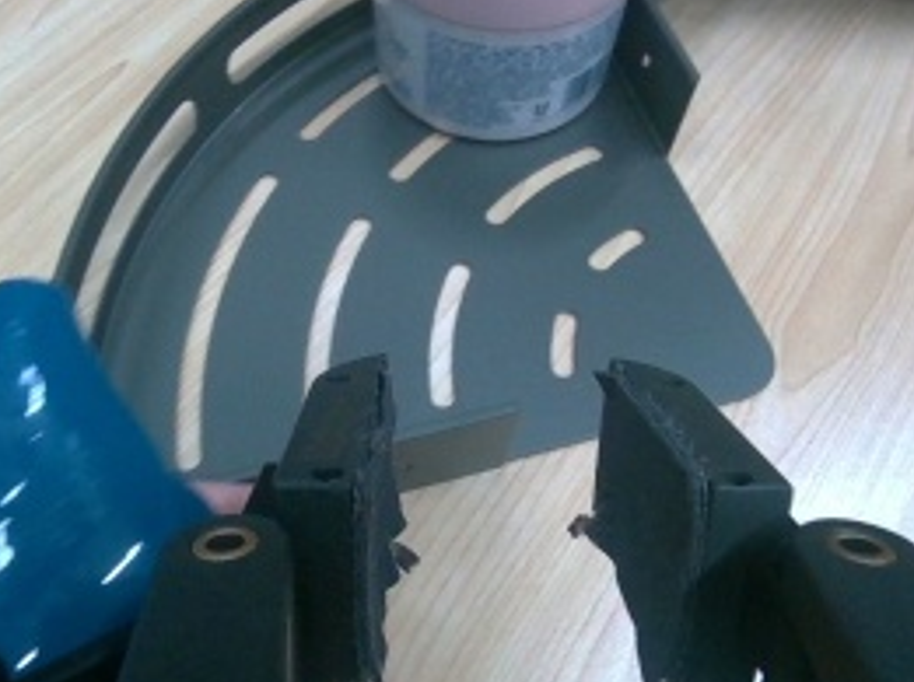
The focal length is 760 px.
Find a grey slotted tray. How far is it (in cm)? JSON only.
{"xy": [656, 309], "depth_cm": 26.1}
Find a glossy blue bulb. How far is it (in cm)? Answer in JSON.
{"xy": [33, 508], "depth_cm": 8.4}
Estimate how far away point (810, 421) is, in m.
0.245
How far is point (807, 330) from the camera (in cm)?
26.0
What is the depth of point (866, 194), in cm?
28.7
